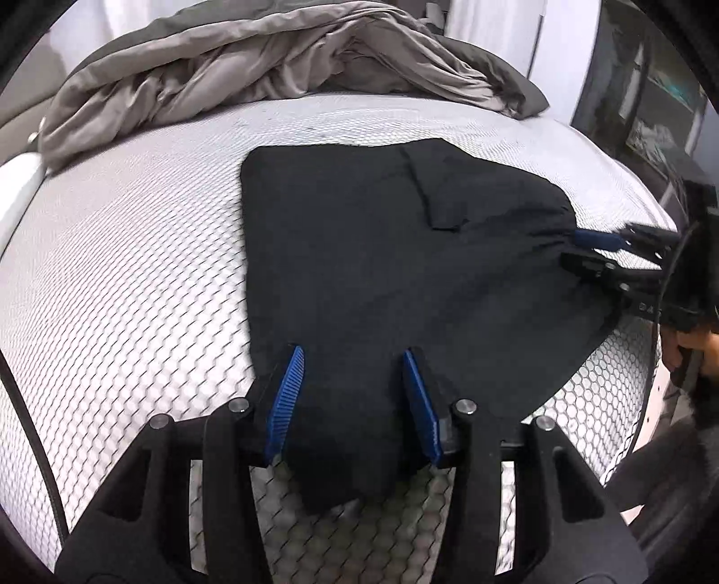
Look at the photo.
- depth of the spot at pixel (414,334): 5.0 inches
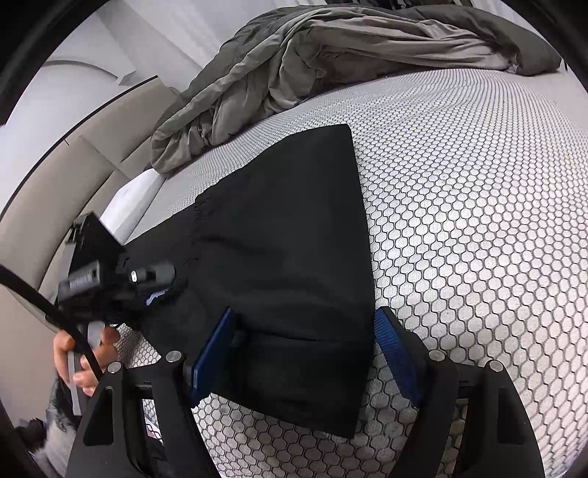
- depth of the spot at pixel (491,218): 5.4 inches
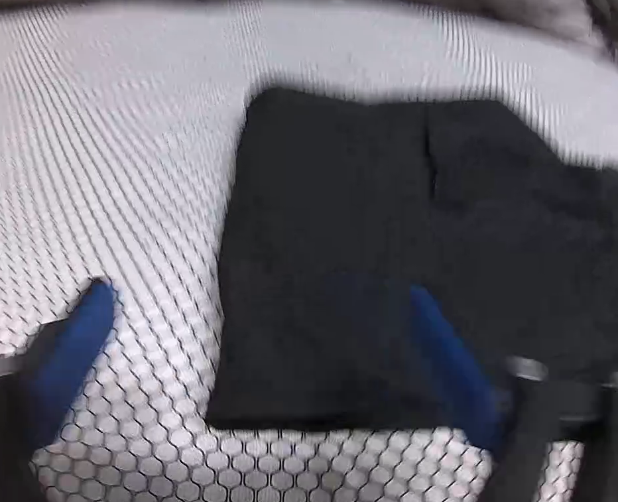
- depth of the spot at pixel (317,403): 6.9 inches
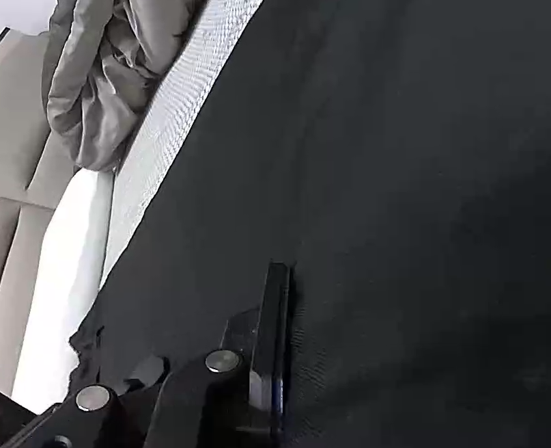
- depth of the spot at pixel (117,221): 29.6 inches
